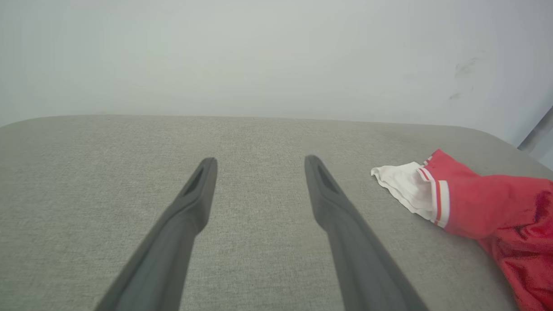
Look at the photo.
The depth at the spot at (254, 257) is 0.21 m.
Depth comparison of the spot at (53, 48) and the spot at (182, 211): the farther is the spot at (53, 48).
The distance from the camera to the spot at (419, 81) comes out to 0.66 m.
